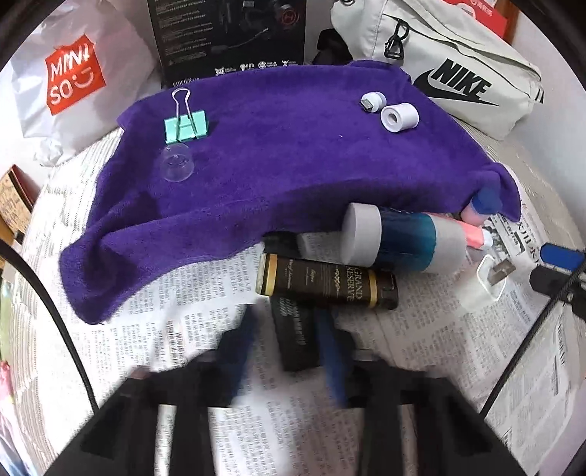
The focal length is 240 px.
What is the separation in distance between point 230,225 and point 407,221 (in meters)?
0.09

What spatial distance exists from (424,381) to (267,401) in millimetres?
79

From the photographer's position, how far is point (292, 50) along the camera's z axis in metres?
0.27

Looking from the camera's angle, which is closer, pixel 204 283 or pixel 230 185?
pixel 204 283

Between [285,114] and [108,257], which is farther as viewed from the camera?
[285,114]

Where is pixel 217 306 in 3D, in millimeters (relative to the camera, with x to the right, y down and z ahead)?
(-43, 39, 125)

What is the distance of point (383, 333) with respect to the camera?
4.67 inches

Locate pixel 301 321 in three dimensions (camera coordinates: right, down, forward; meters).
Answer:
(0.004, 0.042, 0.112)

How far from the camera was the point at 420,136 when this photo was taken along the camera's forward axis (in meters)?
0.21

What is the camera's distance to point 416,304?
12.7 centimetres

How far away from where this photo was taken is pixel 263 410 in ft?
0.31

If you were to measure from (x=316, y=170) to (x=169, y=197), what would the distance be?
114 mm

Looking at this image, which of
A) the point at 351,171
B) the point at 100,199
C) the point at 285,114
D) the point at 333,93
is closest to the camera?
the point at 100,199

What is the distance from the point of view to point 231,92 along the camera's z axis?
22.3 centimetres

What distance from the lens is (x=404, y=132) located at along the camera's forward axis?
214 millimetres

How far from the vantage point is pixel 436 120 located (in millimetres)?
203

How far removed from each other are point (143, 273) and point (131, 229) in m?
0.03

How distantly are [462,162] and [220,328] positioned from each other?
0.845 ft

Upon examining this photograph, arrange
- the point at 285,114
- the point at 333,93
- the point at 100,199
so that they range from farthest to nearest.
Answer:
the point at 333,93
the point at 285,114
the point at 100,199

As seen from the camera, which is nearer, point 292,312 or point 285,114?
point 292,312

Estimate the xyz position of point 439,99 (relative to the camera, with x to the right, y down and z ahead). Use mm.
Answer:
(214, -207, 249)

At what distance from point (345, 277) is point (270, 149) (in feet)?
0.41

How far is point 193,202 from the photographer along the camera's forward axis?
0.16 meters
